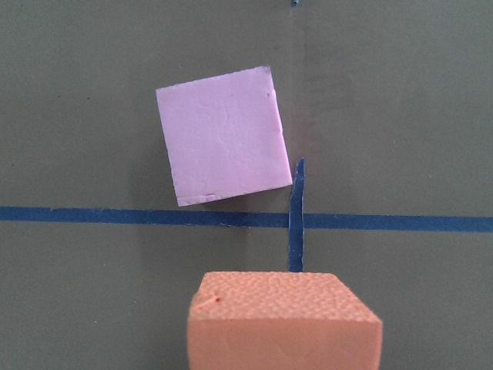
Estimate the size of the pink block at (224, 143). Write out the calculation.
Actual size: about 5.5 cm
Opposite edges: (212, 77), (235, 195)
Size in the image = sqrt((235 - 212)^2 + (195 - 77)^2) = 120 px
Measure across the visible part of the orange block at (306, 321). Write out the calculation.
Actual size: about 4.9 cm
Opposite edges: (188, 321), (380, 321)
Size in the image = 380 - 188 = 192 px
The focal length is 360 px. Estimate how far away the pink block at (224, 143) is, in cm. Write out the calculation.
Depth = focal length * actual size / size in the image = 360 * 5.5 / 120 = 16.5 cm
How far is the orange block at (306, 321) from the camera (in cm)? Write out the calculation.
Depth = focal length * actual size / size in the image = 360 * 4.9 / 192 = 9.2 cm
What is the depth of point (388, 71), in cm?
21.1
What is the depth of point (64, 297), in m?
0.218
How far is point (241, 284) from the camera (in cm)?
10.9
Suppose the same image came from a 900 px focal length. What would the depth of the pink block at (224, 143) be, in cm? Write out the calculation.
Depth = focal length * actual size / size in the image = 900 * 5.5 / 120 = 41.2 cm
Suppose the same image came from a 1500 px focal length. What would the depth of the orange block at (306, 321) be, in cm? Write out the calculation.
Depth = focal length * actual size / size in the image = 1500 * 4.9 / 192 = 38.3 cm
